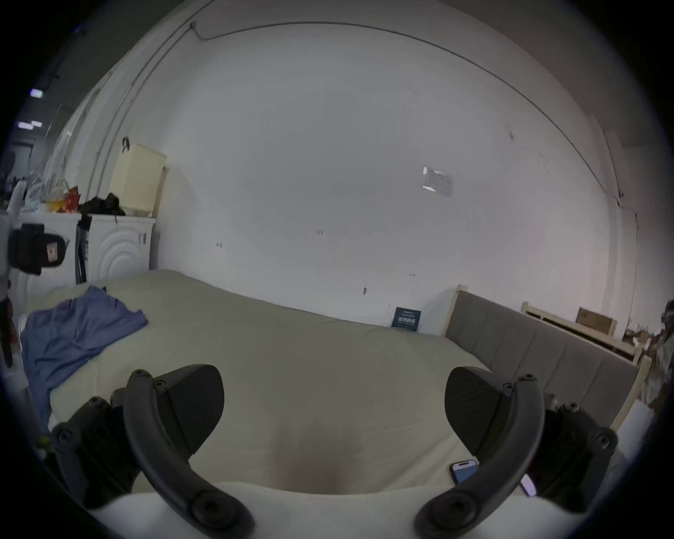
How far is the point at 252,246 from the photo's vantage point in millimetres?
1142

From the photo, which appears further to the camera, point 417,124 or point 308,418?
point 417,124

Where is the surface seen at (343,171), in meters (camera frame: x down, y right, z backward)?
(-0.587, 0.037, -1.099)

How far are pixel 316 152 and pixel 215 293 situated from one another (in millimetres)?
1030

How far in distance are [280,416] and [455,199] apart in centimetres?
142.2

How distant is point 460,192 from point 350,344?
3.842ft

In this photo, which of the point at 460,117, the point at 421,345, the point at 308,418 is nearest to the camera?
the point at 308,418

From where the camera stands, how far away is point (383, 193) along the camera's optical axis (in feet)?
3.649

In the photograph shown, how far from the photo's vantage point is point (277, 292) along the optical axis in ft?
3.826

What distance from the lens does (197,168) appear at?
1.088 meters

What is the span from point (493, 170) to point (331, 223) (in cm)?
131.5

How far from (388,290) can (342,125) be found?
1088 millimetres

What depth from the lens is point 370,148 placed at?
108.1cm

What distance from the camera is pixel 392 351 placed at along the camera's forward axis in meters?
0.793

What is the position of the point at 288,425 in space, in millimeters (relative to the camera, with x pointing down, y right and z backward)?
(336, -105, -337)

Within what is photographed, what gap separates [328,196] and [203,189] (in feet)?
2.903

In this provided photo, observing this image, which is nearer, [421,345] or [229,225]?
[421,345]

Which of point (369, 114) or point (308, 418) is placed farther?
point (369, 114)

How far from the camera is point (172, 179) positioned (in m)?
1.092

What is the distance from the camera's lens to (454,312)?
3.513 feet

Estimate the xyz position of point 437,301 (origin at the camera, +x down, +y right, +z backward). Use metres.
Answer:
(0.203, 0.646, -1.174)

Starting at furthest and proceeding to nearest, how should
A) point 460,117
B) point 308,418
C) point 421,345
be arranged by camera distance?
point 460,117, point 421,345, point 308,418

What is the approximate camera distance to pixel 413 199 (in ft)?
3.655
